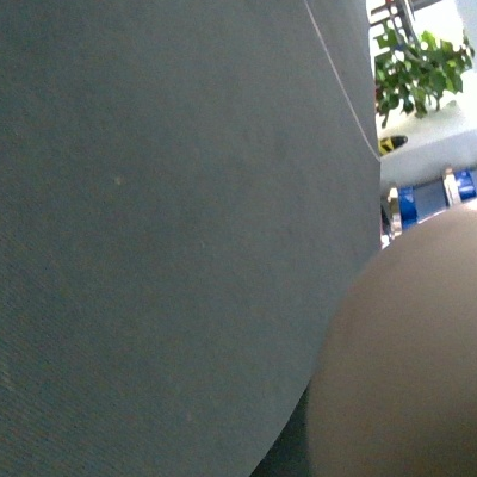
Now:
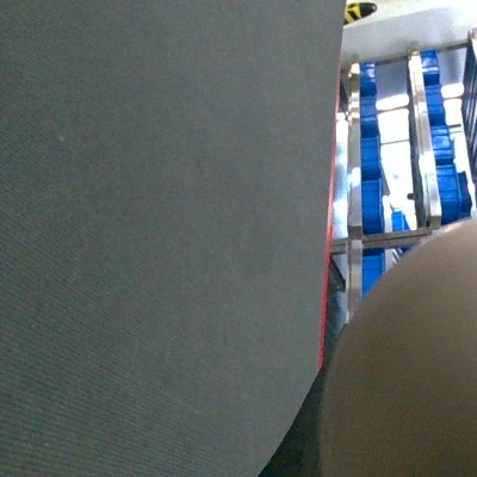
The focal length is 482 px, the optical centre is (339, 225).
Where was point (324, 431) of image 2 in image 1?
on the gripper
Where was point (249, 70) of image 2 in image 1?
[305, 282]
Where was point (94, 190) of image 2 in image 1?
[205, 450]
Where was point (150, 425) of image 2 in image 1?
out of view
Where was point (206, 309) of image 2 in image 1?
out of view
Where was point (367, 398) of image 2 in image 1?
on the gripper
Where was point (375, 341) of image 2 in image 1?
on the gripper
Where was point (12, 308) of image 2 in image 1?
out of view
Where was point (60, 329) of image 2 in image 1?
out of view
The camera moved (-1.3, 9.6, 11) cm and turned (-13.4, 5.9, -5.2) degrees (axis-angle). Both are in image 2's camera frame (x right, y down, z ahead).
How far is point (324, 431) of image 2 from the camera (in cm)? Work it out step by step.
Match in image 1: it moves with the camera, so can't triangulate
Depth ≈ 8.4 cm
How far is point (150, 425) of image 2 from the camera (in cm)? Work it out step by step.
Match in image 1: out of view, so can't triangulate
Depth ≈ 30.7 cm
